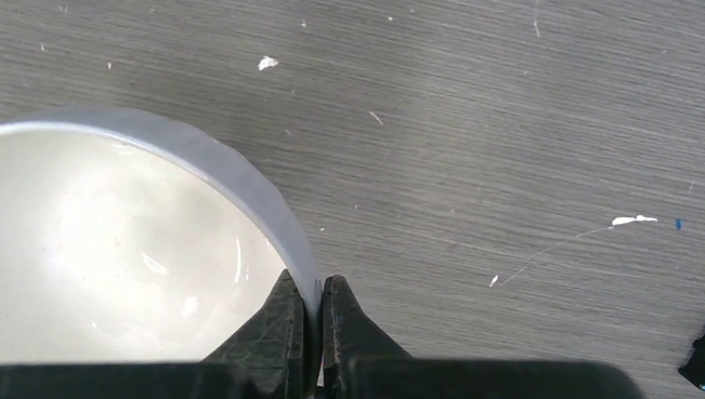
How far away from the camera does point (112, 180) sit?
14.2cm

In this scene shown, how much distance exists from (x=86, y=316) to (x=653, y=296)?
321 mm

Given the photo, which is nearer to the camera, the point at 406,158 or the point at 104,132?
the point at 104,132

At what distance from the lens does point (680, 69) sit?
0.880 ft

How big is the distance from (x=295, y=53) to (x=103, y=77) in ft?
0.335

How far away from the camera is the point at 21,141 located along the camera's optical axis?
0.123m

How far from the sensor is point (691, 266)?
30.0 cm

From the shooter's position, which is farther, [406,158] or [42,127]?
[406,158]

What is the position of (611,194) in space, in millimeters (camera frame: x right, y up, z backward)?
(152, 3, -284)

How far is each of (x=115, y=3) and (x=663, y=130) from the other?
305 millimetres

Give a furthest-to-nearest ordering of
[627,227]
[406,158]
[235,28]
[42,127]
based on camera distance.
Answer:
[627,227] > [406,158] > [235,28] > [42,127]

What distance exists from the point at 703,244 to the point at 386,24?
236 millimetres

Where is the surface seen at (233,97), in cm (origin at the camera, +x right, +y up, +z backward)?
(-6.4, 5.4, -25.2)

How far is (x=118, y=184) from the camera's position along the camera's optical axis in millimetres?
144

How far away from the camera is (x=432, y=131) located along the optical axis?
266 millimetres

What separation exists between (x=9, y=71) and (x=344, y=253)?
0.206 m

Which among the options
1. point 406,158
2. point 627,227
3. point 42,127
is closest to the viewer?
point 42,127

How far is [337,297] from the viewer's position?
115mm

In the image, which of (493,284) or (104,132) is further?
(493,284)

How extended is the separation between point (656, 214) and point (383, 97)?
0.180 meters

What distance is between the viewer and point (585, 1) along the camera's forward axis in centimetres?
25.5

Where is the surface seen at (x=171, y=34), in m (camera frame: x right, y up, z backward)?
(-0.094, 0.085, -0.242)

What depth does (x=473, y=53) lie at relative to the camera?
0.843 feet
